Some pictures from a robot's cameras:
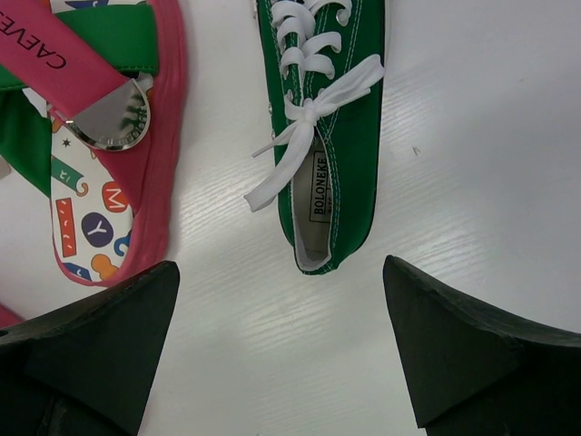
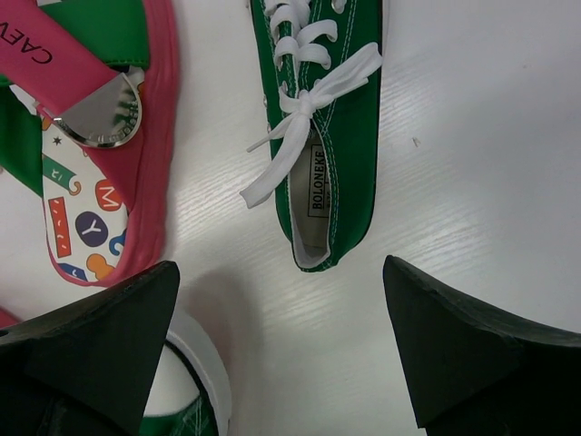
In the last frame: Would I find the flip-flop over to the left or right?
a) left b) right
a
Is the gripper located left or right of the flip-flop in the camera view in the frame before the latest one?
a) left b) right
b
